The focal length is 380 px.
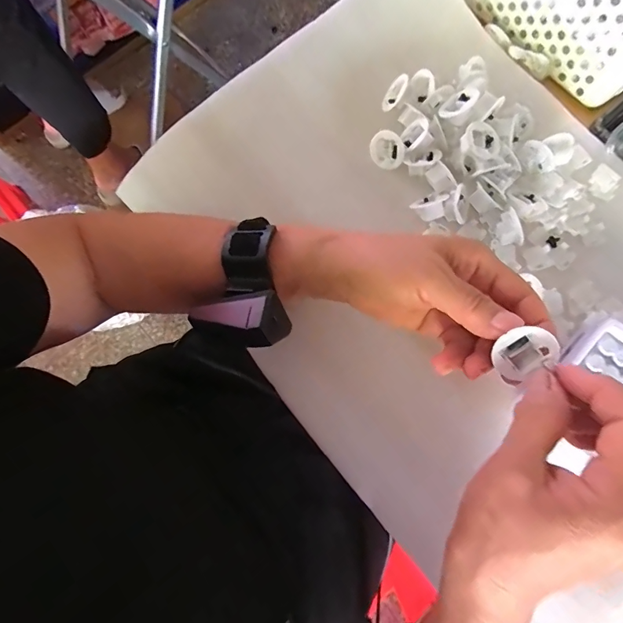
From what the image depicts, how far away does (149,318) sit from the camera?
3.448 feet

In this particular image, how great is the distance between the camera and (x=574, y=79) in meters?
0.36

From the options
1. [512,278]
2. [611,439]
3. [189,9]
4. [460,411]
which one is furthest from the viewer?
[189,9]

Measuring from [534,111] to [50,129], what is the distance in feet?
3.93

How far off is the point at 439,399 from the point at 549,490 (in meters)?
0.15

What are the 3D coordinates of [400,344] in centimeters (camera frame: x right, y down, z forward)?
(7.7, 2.9, 33.1)

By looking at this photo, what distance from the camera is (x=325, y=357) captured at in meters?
0.33

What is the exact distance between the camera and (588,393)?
18.0 centimetres

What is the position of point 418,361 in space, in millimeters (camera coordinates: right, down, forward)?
(91, 42, 328)

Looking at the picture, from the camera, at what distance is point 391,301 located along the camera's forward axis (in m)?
0.25

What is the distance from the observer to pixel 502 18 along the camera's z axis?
38.3 centimetres

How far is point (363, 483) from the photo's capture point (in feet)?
1.03

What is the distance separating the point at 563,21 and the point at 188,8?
1352 mm

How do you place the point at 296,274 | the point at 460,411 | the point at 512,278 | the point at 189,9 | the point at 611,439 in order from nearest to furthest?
the point at 611,439
the point at 512,278
the point at 296,274
the point at 460,411
the point at 189,9

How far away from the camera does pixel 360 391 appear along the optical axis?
13.10 inches

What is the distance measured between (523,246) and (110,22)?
1.37 m

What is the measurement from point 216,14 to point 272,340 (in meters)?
1.52

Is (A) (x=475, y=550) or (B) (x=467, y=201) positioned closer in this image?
(A) (x=475, y=550)

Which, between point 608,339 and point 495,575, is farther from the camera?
point 608,339

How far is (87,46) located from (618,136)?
1.41m

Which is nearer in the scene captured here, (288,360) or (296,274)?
(296,274)

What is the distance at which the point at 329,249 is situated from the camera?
257mm

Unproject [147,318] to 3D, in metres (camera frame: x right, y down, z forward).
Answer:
(-0.444, 0.020, 1.044)
